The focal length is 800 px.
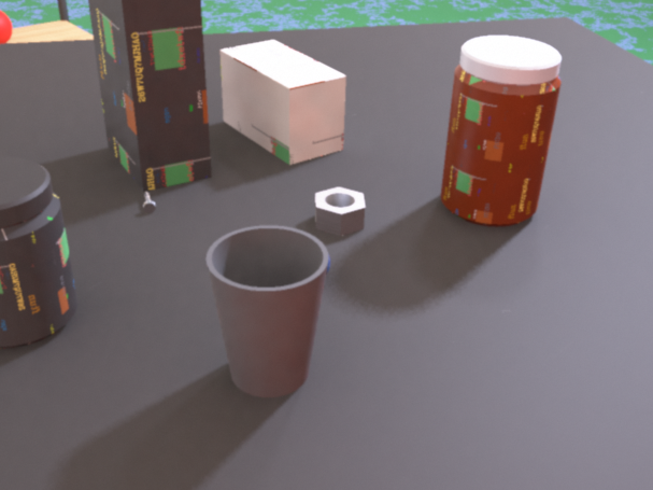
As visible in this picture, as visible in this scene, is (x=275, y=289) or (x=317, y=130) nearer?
(x=275, y=289)

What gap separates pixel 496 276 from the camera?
586mm

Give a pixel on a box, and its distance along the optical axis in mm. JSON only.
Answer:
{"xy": [151, 69], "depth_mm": 635}

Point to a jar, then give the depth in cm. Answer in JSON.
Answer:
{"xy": [1, 251], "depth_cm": 46.4}

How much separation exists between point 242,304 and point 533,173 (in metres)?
0.300

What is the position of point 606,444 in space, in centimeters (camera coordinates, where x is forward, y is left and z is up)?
(44.2, -15.8, -11.3)

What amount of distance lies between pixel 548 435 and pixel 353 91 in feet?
1.775

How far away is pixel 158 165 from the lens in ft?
2.224

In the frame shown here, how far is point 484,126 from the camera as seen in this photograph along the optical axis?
60.1cm

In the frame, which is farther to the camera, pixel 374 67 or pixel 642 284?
pixel 374 67

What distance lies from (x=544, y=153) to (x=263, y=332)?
0.305 m

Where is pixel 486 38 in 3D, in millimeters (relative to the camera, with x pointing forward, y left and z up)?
(631, -127, 164)

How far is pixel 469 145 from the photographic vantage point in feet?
2.023

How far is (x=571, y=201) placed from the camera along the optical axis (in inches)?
27.12

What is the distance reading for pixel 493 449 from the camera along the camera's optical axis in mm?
438

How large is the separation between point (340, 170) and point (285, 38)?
1.277 feet

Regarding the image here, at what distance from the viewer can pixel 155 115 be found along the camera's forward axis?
2.151ft

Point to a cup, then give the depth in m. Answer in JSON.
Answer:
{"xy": [268, 316], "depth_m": 0.429}

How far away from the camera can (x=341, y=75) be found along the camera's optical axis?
0.725 metres
